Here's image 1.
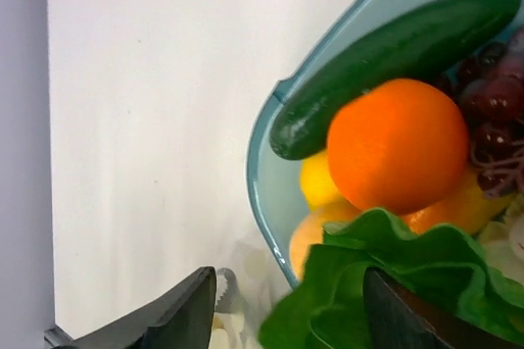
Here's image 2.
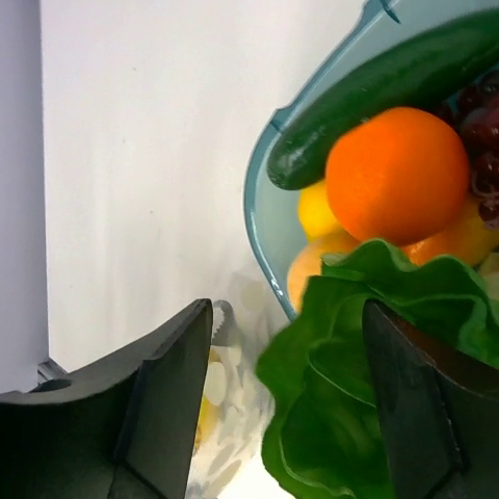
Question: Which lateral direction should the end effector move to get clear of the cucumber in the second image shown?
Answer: left

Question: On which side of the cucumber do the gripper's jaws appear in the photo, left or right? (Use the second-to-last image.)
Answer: left

